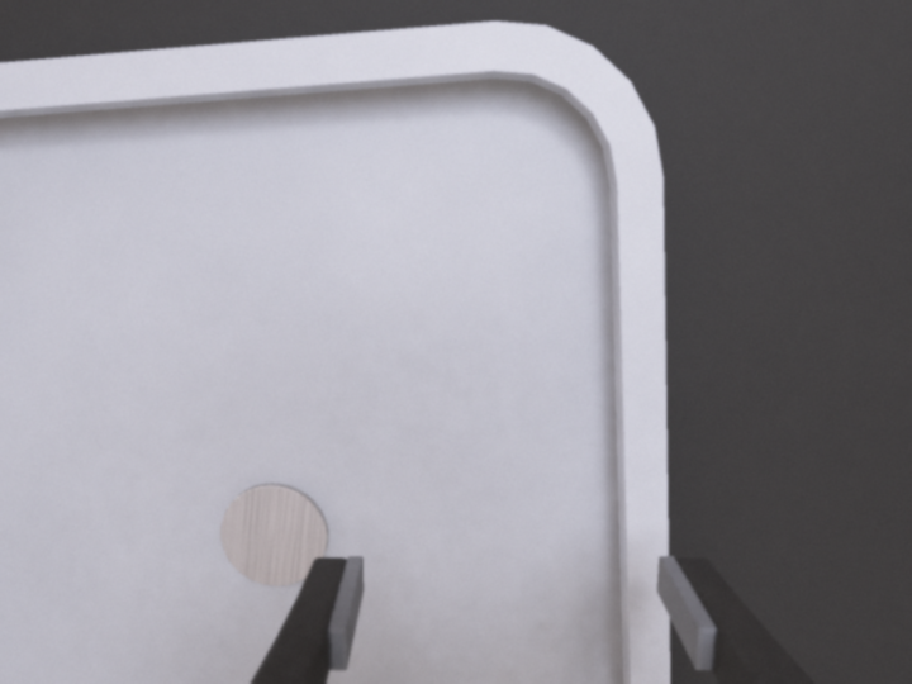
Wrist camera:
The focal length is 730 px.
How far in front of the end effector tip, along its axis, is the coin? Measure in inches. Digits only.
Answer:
1.2
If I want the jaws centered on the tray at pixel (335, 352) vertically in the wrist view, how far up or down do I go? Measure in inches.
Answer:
up: 1.2
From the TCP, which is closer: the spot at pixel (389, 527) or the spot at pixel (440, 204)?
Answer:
spot at pixel (389, 527)
